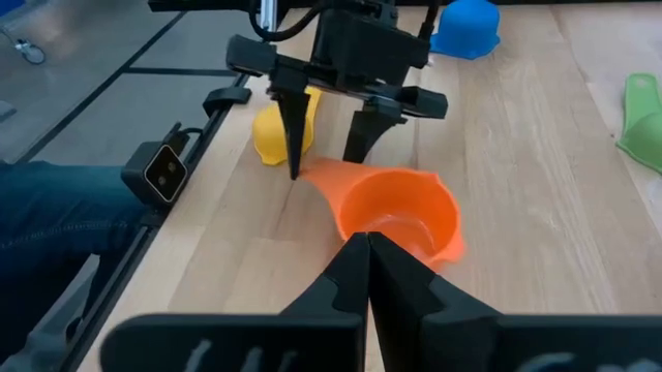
How far is the orange cup beyond where the jaws currently end, along the gripper axis? Use a full sentence.
=> Looking down the gripper's axis, the fingertips are behind the orange cup by 14.9 centimetres.
Is the gripper currently to the right of the orange cup, so that it must move left? Return a boolean.
=> False
